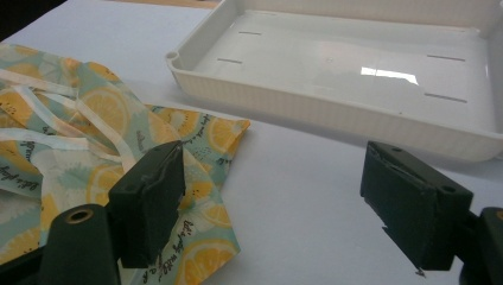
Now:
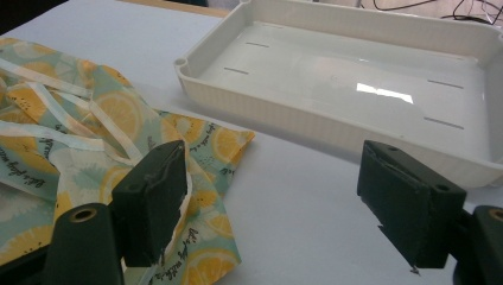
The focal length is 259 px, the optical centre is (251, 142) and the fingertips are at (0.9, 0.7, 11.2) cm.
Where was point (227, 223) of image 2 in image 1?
[224, 213]
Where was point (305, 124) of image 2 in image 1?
[301, 108]
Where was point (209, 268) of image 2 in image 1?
[206, 259]
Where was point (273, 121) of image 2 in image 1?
[268, 108]
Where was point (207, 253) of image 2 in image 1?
[203, 244]
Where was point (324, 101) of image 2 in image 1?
[320, 84]
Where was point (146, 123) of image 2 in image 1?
[134, 117]
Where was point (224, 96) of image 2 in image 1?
[219, 87]
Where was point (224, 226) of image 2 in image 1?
[221, 216]
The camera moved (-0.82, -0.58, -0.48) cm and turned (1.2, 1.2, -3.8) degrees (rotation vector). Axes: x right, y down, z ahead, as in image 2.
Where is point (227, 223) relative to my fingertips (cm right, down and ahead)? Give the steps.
Same point in image 1: (224, 213)
Lens distortion: small
Without the rotation = (224, 213) rotated by (-1.2, -1.2, 3.8) degrees = (213, 217)
Shift in x = 213 - 227 = -14 px
Pixels from centre = 213 - 251 = -38 px
Depth = (focal length * move right - pixels from centre * move ahead) / shift = (259 * (-0.82) - (-38) * (-0.48)) / (-14) = (-212.38 - 18.24) / (-14) = -230.62 / (-14) = 16.5 cm
Right of the camera = (x - centre x) * depth / focal length = (227 - 251) * 16.5 / 259 = -1.5 cm
Down from the camera = (y - centre y) * depth / focal length = (223 - 142) * 16.5 / 259 = 5.2 cm
From the fingertips = (right, down, depth) - fingertips = (-1.5, 5.2, 16.5) - (0.9, 0.7, 11.2) = (-2.4, 4.5, 5.3) cm
Would closing now pinch that exact spot? no
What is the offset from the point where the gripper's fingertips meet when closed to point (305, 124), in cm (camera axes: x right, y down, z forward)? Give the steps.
Same point in image 1: (301, 108)
Lens distortion: small
Without the rotation = (301, 108) rotated by (-1.2, -1.2, 3.8) degrees = (297, 117)
Shift in x = 297 - 305 = -8 px, too small to triangulate
Depth by eye ≈ 23.7 cm
Right of the camera = (x - centre x) * depth / focal length = (305 - 251) * 23.7 / 259 = 4.9 cm
Down from the camera = (y - centre y) * depth / focal length = (124 - 142) * 23.7 / 259 = -1.6 cm
From the fingertips = (right, down, depth) - fingertips = (4.9, -1.6, 23.7) - (0.9, 0.7, 11.2) = (4.0, -2.3, 12.5) cm
Would closing now pinch that exact spot? no
